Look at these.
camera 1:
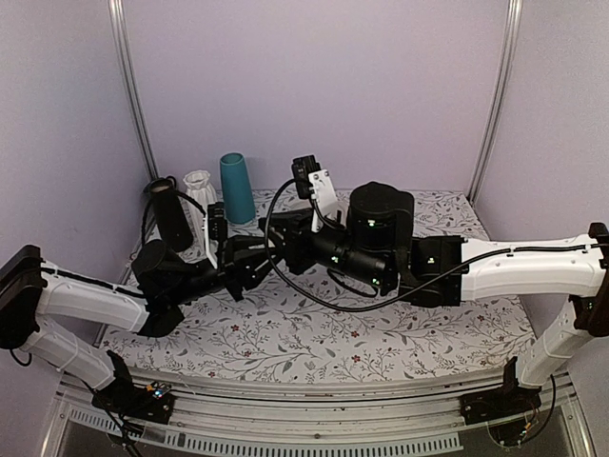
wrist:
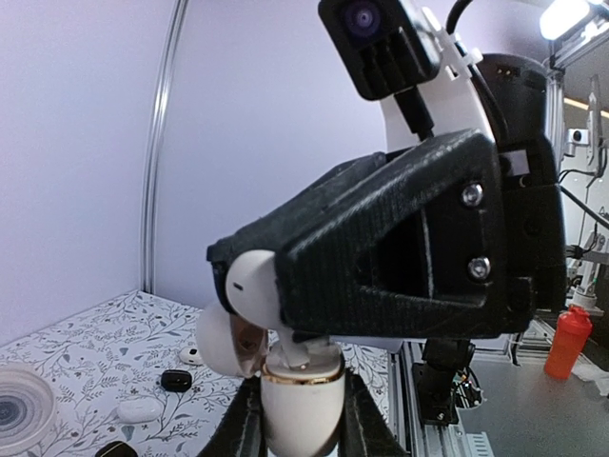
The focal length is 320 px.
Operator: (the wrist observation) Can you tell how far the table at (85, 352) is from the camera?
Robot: about 49.4 cm
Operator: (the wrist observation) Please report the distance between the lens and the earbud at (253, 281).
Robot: about 6.0 cm
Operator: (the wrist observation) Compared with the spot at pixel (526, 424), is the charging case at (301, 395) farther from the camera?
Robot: no
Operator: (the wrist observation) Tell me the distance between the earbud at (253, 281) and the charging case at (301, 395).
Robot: about 3.1 cm
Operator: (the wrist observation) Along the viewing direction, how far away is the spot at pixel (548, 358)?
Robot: about 58.2 cm
